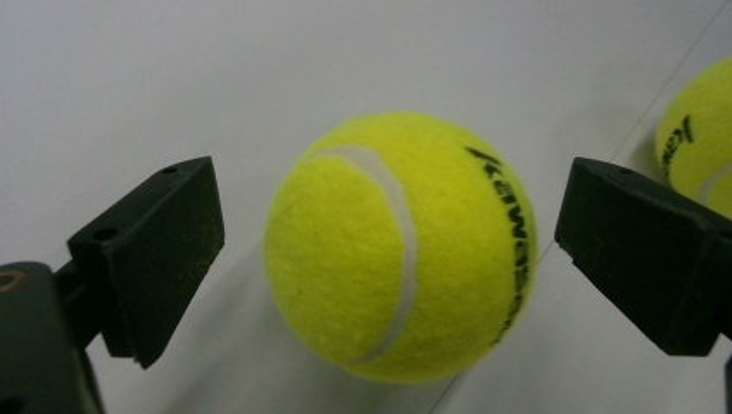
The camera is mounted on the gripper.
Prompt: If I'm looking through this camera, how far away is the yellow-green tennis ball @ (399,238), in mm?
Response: roughly 67 mm

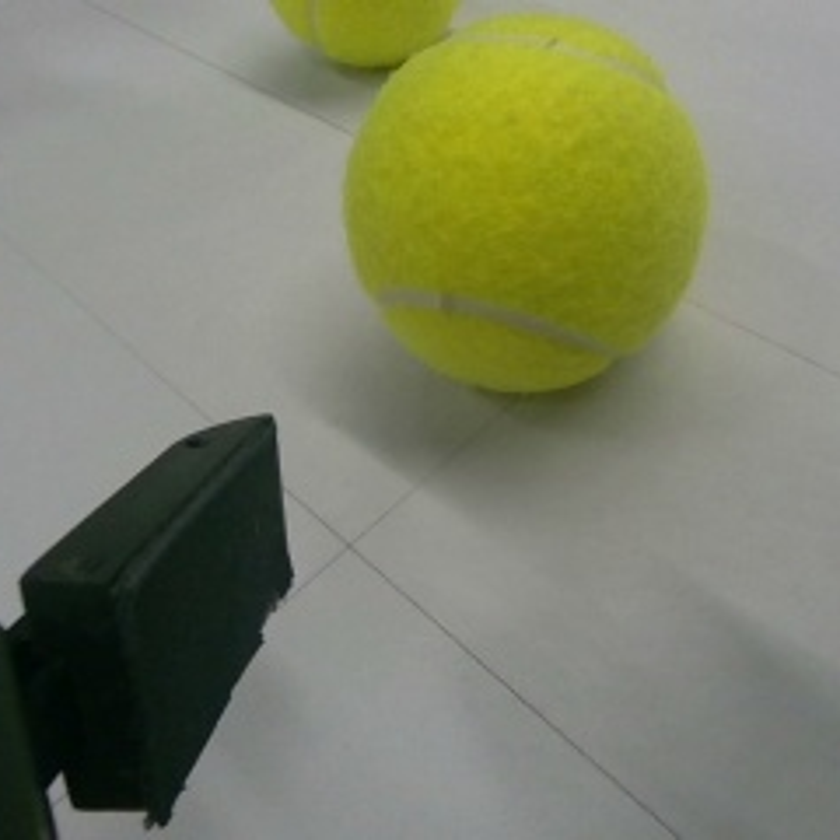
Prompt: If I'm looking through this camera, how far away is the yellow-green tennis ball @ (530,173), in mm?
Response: roughly 111 mm

